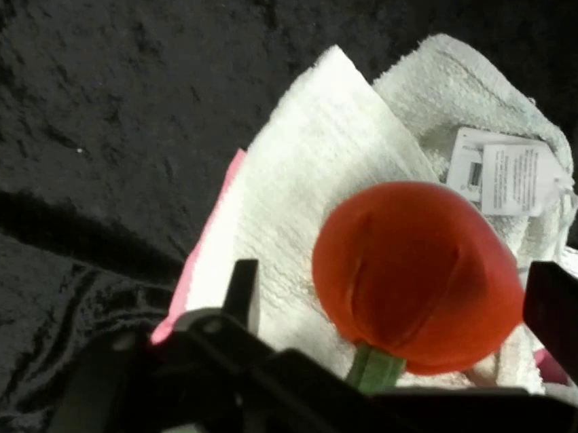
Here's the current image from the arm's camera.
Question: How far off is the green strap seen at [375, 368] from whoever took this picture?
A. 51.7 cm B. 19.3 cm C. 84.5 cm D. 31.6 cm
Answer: B

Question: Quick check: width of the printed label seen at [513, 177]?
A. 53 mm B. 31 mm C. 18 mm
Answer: A

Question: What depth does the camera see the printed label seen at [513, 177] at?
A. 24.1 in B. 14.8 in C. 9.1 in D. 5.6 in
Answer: C

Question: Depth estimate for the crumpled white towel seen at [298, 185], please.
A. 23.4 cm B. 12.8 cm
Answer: A

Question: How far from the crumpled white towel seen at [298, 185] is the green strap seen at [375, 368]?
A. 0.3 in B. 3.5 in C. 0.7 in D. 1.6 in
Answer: B

